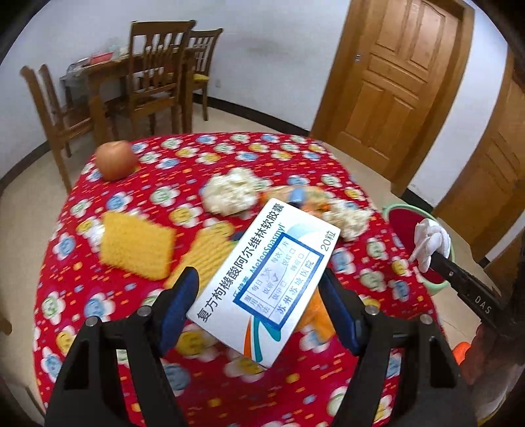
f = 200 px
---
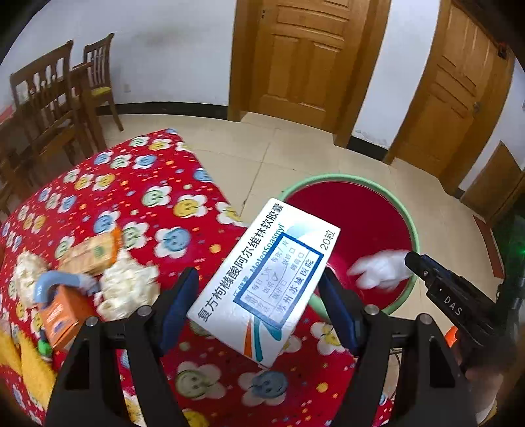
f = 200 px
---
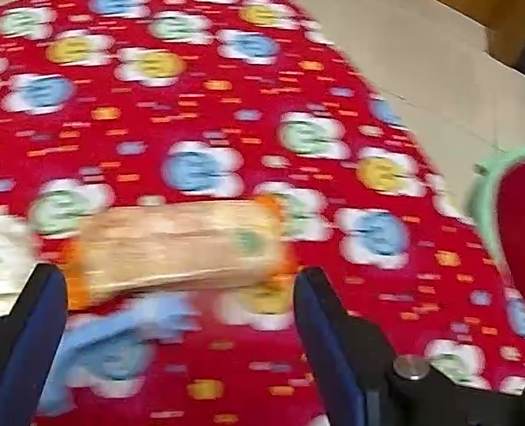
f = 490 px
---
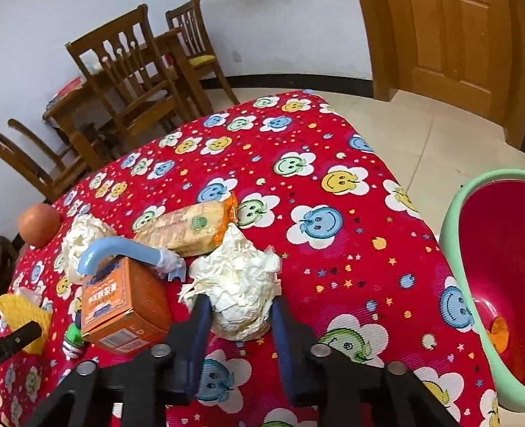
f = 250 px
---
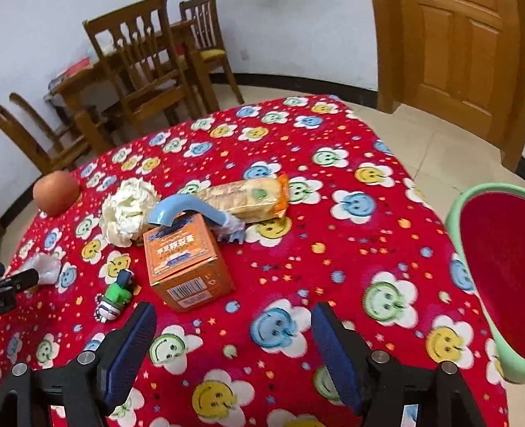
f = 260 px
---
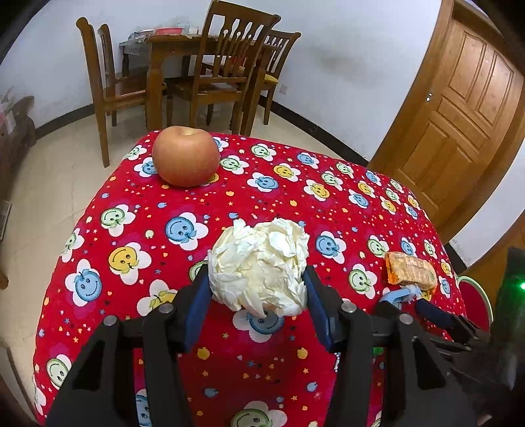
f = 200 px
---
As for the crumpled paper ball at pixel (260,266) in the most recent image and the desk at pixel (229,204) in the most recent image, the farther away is the desk.
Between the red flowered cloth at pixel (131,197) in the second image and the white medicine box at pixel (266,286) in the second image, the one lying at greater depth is the red flowered cloth.
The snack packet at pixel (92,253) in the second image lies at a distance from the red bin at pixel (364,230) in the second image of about 0.44 meters.
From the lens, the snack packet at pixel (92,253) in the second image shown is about 0.14 meters away.
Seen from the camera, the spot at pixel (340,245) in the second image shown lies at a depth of 0.44 meters.
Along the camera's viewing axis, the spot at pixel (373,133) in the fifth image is 0.28 meters out.
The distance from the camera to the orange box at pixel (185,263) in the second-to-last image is 0.14 meters.
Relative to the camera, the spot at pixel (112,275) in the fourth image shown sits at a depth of 0.13 meters.
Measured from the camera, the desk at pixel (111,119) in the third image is 0.26 meters away.
